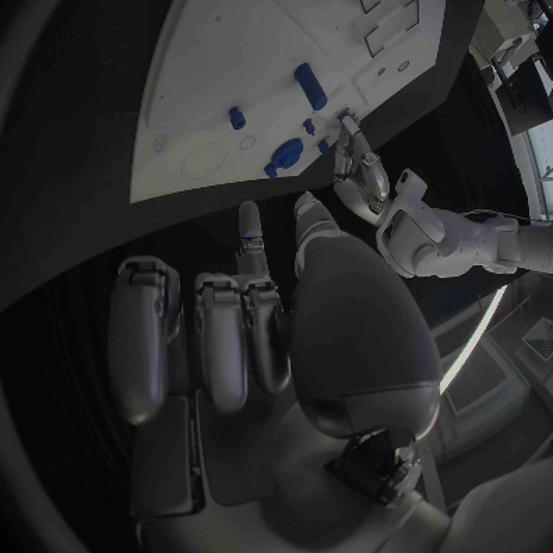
1. Depth check: is the spot at pixel 183,145 in front of the spot at pixel 314,124 from the camera's point of view?
yes
2. Checking: how far is the spot at pixel 198,71 from the spot at pixel 367,78?
about 23.0 centimetres
3. So how far away from us is the spot at pixel 240,193 in this picture?
about 38.0 centimetres
4. Relative to the camera, is the spot at pixel 367,78 nearer than the spot at pixel 198,71?
no
5. How far into the scene is the spot at pixel 226,127, counting from the camera?
about 16.1 centimetres
6. Where along the depth axis is the spot at pixel 201,136, counting from the camera?
about 16.9 centimetres
7. Estimate the distance that separates the spot at pixel 183,145 and the spot at pixel 226,127.
about 5.0 centimetres
